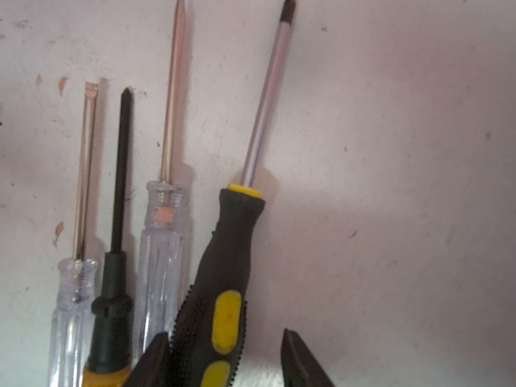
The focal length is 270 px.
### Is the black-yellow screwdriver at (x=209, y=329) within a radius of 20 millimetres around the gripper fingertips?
Yes

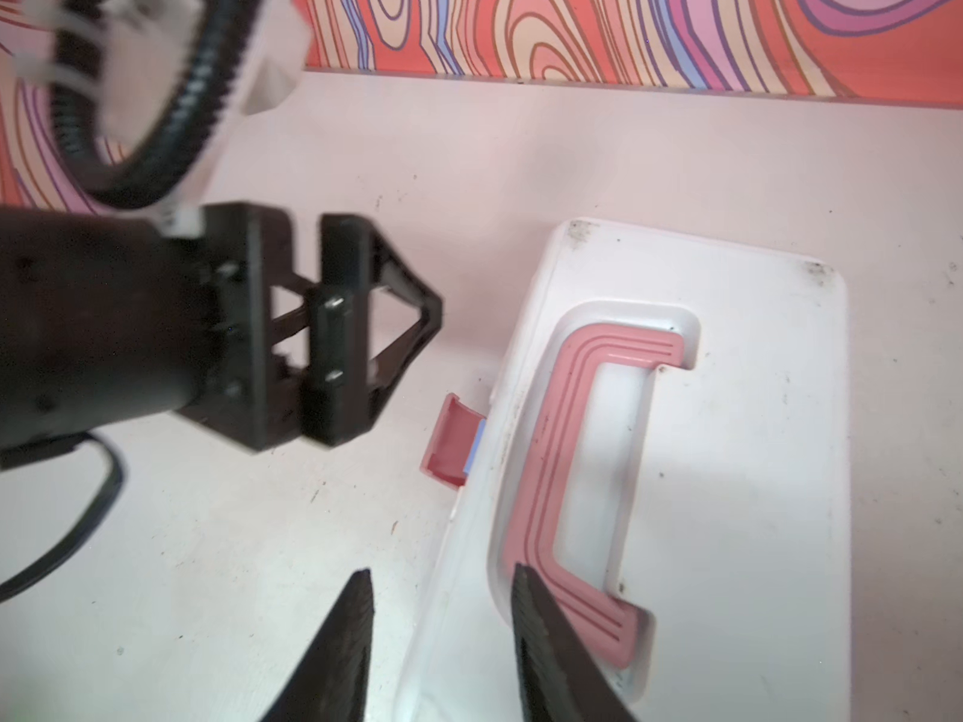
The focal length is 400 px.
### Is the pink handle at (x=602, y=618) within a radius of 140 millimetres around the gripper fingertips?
Yes

